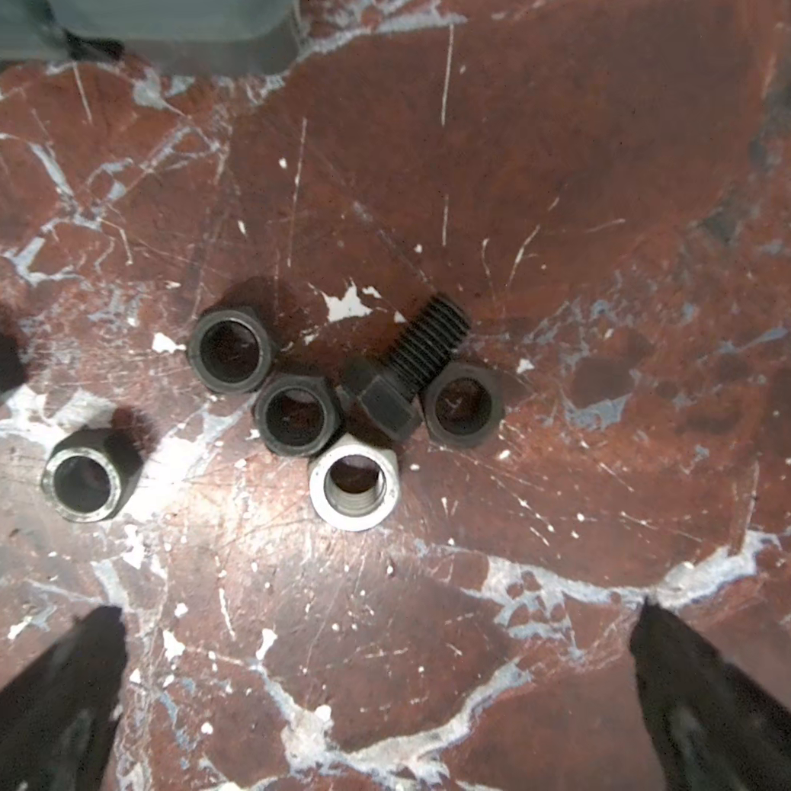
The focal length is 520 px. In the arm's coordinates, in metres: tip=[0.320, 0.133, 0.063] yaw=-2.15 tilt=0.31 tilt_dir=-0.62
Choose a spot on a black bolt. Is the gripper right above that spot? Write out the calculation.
Black bolt: at (380, 382)
Going straight down, the gripper lands at: (367, 512)
Gap right in the picture: about 0.003 m
Gap up in the picture: about 0.035 m
Picture right, in the arm's axes = (cos(yaw), sin(yaw)) = (cos(-2.15), sin(-2.15)) = (-0.547, -0.837)
Picture up, in the arm's axes = (-sin(yaw), cos(yaw)) = (0.837, -0.547)
Move = gap right * picture right + gap up * picture up = 0.003 * (-0.547, -0.837) + 0.035 * (0.837, -0.547) = (0.028, -0.022) m
Goal = tip + move = (0.320, 0.133) + (0.028, -0.022) = (0.348, 0.111) m
Length of the move = sqrt(0.028^2 + (-0.022)^2) = 0.036 m
Lined up (within 0.02 m)? 0.036 >= 0.02, so no
